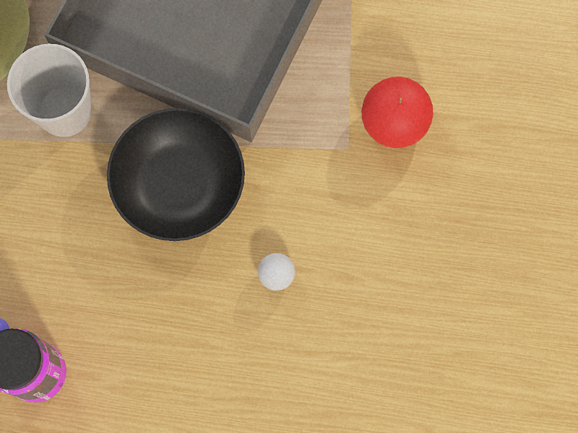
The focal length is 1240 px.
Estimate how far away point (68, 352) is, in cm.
132.1
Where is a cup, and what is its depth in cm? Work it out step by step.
Position in the image: (51, 89)
Edge pixels: (16, 60), (90, 112)
Size in pixels = √((90 − 16)² + (112 − 60)²) = 90 px
Real size ≈ 9.7 cm
Distance from the camera = focal length × real size / size in pixels = 1240 × 9.7 / 90 = 133.6 cm
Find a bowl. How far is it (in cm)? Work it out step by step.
Position in the image: (175, 174)
Edge pixels: (107, 174), (244, 174)
Size in pixels = 244 − 107 = 137 px
Real size ≈ 14.6 cm
Distance from the camera = focal length × real size / size in pixels = 1240 × 14.6 / 137 = 132.1 cm
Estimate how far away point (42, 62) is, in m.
1.323
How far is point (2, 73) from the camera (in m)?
1.372
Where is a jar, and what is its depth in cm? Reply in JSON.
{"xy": [29, 366], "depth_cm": 118.7}
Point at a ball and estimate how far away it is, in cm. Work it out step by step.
Position in the image: (276, 271)
Edge pixels: (258, 272), (295, 272)
Size in pixels = 295 − 258 = 37 px
Real size ≈ 3.9 cm
Distance from the camera = focal length × real size / size in pixels = 1240 × 3.9 / 37 = 130.7 cm
